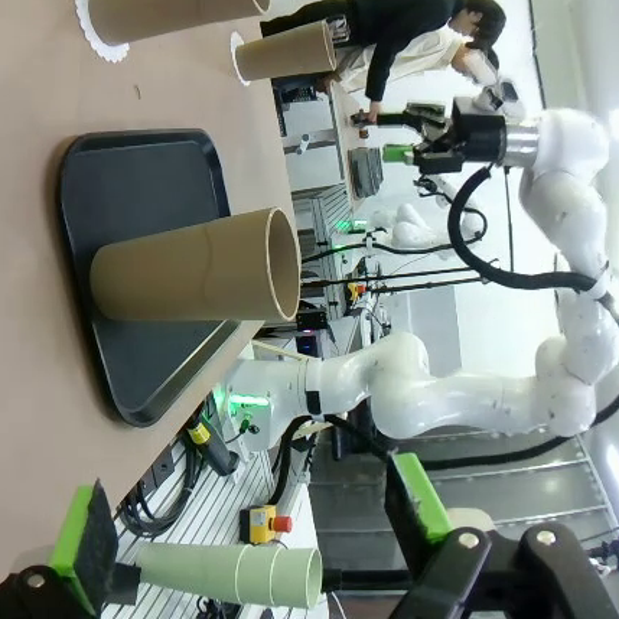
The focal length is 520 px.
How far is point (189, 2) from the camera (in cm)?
40.5
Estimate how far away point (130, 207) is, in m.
0.48
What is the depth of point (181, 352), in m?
0.56
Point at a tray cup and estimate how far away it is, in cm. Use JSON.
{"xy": [192, 274], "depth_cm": 37.7}
